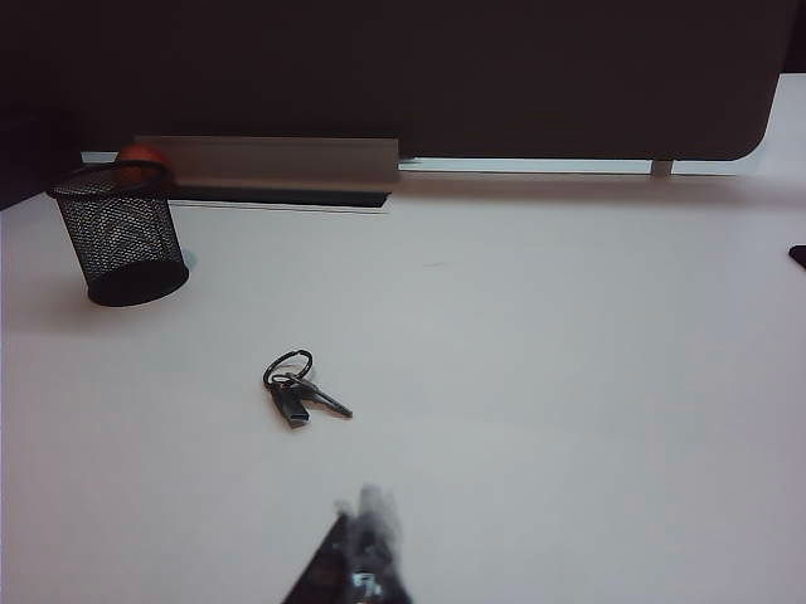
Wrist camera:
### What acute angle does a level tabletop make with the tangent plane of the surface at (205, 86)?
approximately 86°

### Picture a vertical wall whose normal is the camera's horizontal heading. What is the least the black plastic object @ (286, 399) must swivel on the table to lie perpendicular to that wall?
approximately 25°

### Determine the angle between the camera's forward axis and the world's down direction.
approximately 60°

